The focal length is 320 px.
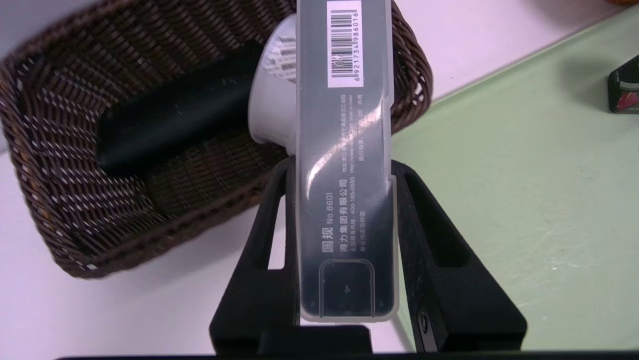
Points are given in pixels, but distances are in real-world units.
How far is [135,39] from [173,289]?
0.759 ft

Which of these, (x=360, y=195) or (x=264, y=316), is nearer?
(x=264, y=316)

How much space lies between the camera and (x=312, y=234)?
10.5 cm

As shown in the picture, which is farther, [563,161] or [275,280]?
[563,161]

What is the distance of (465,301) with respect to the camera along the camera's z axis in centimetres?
6.9

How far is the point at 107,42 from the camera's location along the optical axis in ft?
0.876

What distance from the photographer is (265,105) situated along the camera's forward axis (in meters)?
0.226

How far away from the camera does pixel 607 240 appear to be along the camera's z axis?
27.8 cm

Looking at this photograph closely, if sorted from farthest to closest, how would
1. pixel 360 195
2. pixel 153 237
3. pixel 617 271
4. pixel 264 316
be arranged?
pixel 617 271 > pixel 153 237 > pixel 360 195 > pixel 264 316

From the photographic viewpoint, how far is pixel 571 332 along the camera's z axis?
268 millimetres

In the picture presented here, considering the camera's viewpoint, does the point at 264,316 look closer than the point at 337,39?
Yes

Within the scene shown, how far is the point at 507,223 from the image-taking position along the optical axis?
291 millimetres

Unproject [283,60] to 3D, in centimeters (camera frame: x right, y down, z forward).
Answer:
(-2.5, -8.3, 22.1)

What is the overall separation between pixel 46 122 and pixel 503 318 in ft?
1.102

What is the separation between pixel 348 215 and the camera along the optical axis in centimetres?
10.6

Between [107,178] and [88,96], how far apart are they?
7.9 cm

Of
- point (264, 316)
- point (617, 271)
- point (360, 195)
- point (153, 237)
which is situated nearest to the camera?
point (264, 316)

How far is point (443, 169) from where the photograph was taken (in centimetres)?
30.7

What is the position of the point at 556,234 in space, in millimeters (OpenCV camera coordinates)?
(212, 47, 284)

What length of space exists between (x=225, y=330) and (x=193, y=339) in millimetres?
283

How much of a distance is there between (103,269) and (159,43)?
198 mm

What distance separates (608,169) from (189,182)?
39.3cm

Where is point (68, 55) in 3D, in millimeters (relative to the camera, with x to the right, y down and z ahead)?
(-206, -104, 262)
